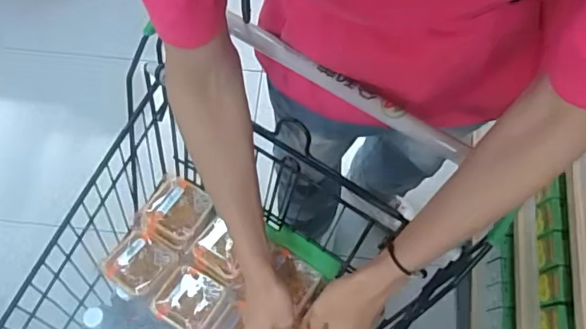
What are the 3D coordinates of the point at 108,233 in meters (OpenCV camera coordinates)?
(-0.286, 0.107, 0.766)

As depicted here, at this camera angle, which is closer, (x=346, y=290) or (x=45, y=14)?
(x=346, y=290)

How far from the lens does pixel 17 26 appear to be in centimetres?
192.8

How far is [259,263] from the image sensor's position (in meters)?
0.580

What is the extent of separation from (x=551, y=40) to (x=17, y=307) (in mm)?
674

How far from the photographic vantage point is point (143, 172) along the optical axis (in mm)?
790

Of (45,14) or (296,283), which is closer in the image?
(296,283)

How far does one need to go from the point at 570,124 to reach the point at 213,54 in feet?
1.011

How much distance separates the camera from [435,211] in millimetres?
478

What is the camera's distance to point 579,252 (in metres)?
0.807

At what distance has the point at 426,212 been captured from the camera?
48.7cm

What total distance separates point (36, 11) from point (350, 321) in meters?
1.788

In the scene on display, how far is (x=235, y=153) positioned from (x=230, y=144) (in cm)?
1.3

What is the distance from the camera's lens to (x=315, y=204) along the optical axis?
128.5 cm

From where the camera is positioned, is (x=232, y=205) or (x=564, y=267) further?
(x=564, y=267)

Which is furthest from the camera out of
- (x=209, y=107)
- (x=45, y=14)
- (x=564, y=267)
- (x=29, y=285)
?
(x=45, y=14)

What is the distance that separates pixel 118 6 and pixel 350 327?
1.702 meters

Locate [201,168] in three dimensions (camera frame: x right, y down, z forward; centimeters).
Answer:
(-9.3, 0.4, 50.2)

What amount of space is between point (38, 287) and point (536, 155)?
626 mm

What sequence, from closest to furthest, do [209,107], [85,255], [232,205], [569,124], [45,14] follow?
[569,124] < [209,107] < [232,205] < [85,255] < [45,14]

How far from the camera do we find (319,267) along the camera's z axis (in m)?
0.752

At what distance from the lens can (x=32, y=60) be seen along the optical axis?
2004 millimetres

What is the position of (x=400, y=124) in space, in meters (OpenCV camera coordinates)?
(0.130, -0.049, 0.599)
